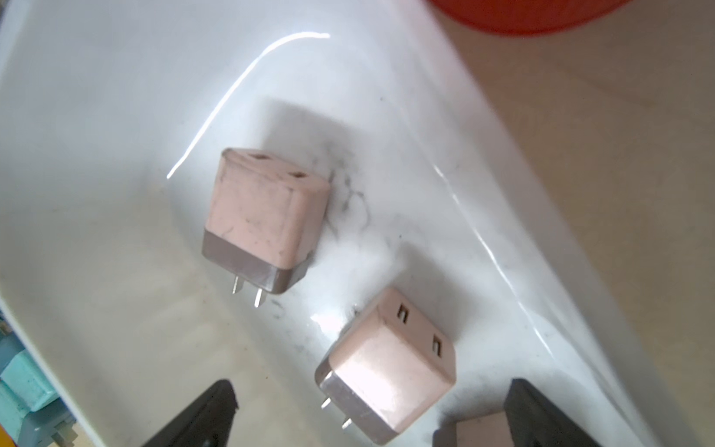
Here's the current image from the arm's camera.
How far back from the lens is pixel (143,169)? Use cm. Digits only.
13.5

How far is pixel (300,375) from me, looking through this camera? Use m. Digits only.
0.157

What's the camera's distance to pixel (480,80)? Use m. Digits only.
0.105

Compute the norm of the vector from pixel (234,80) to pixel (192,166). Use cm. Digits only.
4.5

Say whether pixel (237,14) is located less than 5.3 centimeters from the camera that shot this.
no

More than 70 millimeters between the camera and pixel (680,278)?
yes

